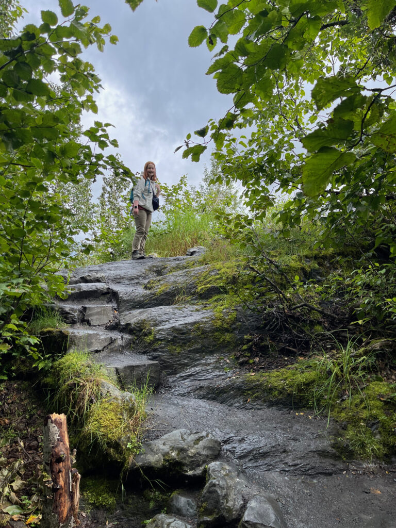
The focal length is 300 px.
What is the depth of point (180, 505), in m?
2.305
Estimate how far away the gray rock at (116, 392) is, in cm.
323.4
